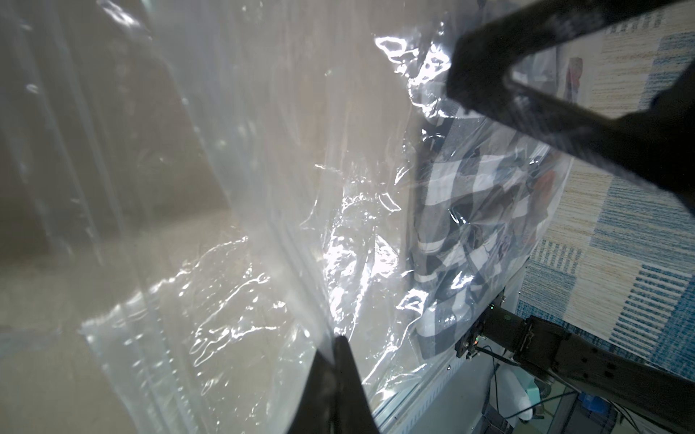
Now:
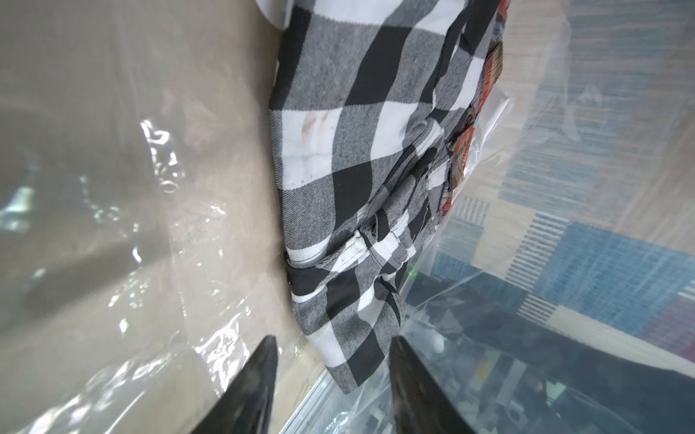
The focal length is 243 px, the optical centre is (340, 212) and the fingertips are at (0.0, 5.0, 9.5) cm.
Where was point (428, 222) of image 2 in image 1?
[512, 246]
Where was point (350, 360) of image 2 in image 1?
[437, 335]
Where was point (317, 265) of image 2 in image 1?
[436, 255]
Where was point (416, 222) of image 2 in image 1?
[503, 244]
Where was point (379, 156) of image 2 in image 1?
[478, 190]
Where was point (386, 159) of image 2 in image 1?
[482, 192]
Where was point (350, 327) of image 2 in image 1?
[444, 314]
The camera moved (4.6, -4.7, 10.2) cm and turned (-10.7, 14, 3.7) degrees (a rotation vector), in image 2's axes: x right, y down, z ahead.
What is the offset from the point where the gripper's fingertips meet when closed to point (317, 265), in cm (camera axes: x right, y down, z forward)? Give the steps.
Match in image 1: (436, 255)
Lens distortion: small
With the camera's turn undone = (436, 255) rotated by (10.7, -14, -3.7) degrees = (372, 204)
Disparity in y = 204 - 265 = -61 px
Pixels from centre = 204 - 212 = -8 px
Depth = (focal length * move down - pixels from centre * move ahead) / disparity = (243 * (-4.7) - (-8) * 10.2) / (-61) = (-1142.1 - (-81.6)) / (-61) = -1060.5 / (-61) = 17.4 cm
Right of the camera: about -1.6 cm
Down from the camera: about 3.6 cm
From the fingertips = (right, down, depth) - fingertips = (-1.6, 3.6, 17.4) - (0.0, 5.0, 9.5) = (-1.6, -1.4, 7.9) cm
Would the fingertips close on that exact spot? no
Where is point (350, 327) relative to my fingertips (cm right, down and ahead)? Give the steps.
Match in image 1: (444, 314)
Lens distortion: small
With the camera's turn undone = (444, 314) rotated by (10.7, -14, -3.7) degrees = (380, 255)
Disparity in y = 255 - 327 = -72 px
Pixels from centre = 255 - 212 = 43 px
Depth = (focal length * move down - pixels from centre * move ahead) / disparity = (243 * (-4.7) - 43 * 10.2) / (-72) = (-1142.1 - 438.6) / (-72) = -1580.7 / (-72) = 22.0 cm
Right of the camera: about 0.9 cm
Down from the camera: about 9.8 cm
From the fingertips = (right, down, depth) - fingertips = (0.9, 9.8, 22.0) - (0.0, 5.0, 9.5) = (0.9, 4.8, 12.5) cm
Would the fingertips close on that exact spot? no
